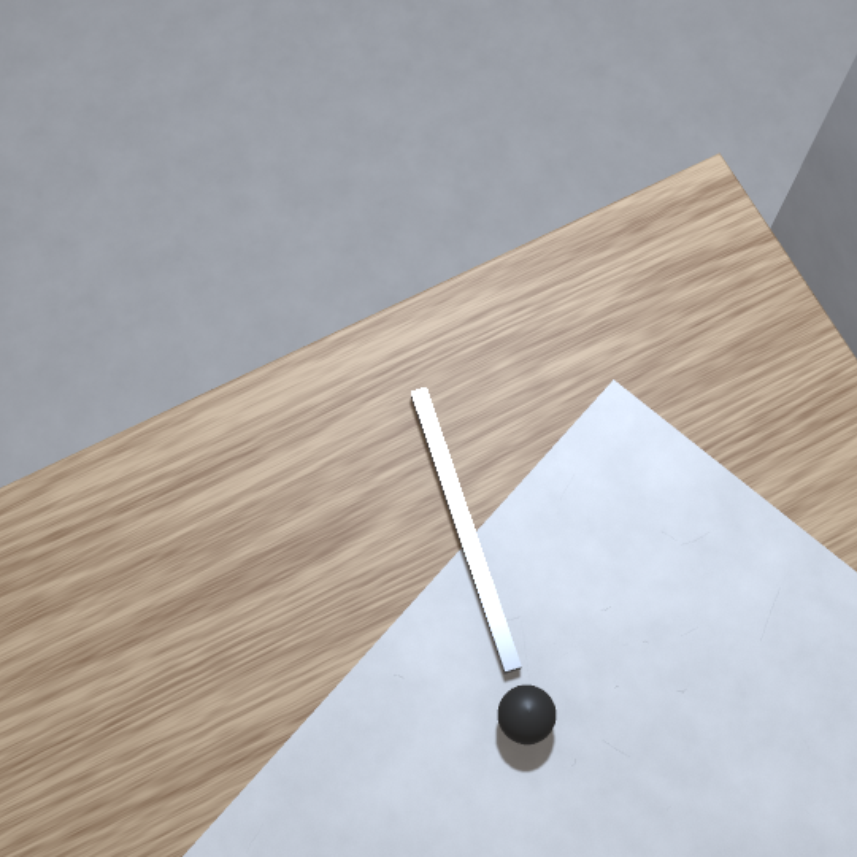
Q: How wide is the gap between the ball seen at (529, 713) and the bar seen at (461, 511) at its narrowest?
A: 0.016m
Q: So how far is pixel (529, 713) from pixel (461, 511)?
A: 0.168m
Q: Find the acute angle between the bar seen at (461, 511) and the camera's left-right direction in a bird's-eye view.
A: 72°
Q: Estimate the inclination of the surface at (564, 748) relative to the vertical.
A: 90°
